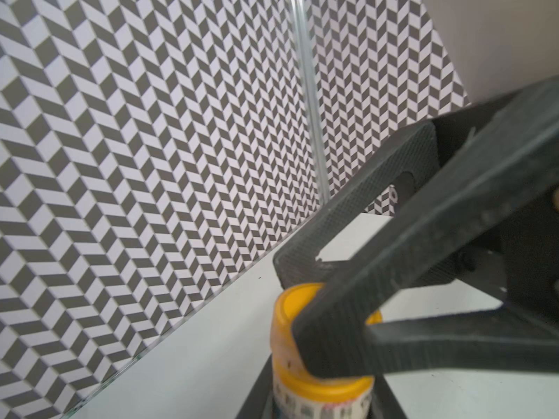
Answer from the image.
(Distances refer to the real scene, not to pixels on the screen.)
[INFO] Euclidean the spot at pixel (280, 311)–the spot at pixel (213, 31): 21.7 in
[INFO] farther from lens, the spot at pixel (52, 312) or the spot at pixel (280, 311): the spot at pixel (52, 312)
[INFO] the spot at pixel (213, 31) z-depth: 19.1 in
[INFO] depth at the spot at pixel (104, 230): 15.7 in
[INFO] the spot at pixel (266, 212) vs the spot at pixel (90, 198) closest: the spot at pixel (90, 198)
[INFO] the spot at pixel (189, 388) camera range: 13.9 in
